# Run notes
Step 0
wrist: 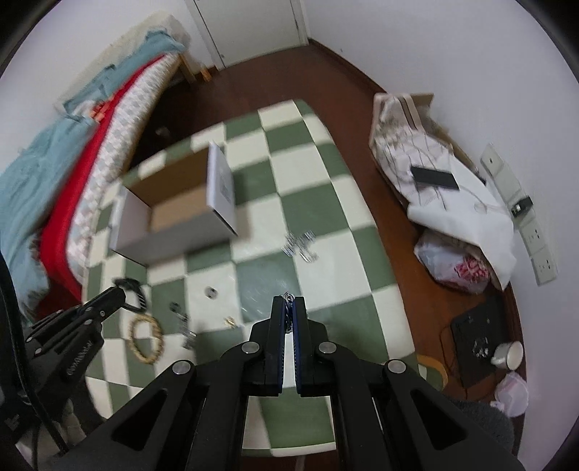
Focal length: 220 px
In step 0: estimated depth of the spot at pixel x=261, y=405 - 204 millimetres
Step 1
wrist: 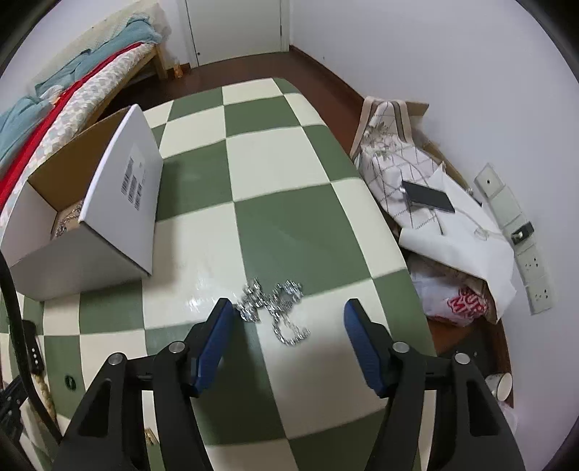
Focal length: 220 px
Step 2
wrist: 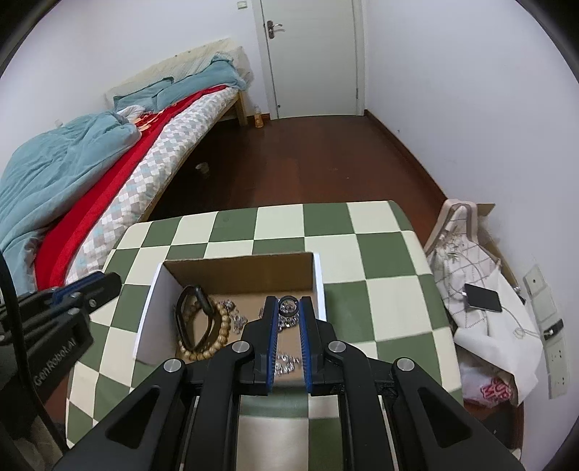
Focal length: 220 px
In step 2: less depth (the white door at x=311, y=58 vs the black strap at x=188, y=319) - the black strap
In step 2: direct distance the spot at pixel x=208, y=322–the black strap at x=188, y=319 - 43 millimetres
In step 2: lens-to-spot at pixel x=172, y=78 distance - 1404 millimetres
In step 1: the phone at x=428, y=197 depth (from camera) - 459 millimetres
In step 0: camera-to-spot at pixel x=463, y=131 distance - 507 millimetres
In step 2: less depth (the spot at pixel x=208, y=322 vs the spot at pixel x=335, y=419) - the spot at pixel x=335, y=419
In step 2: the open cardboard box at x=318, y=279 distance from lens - 196 millimetres
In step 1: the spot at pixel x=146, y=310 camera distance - 122 millimetres
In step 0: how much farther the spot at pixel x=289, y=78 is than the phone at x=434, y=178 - 717 millimetres
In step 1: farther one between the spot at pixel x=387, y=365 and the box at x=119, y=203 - the box at x=119, y=203
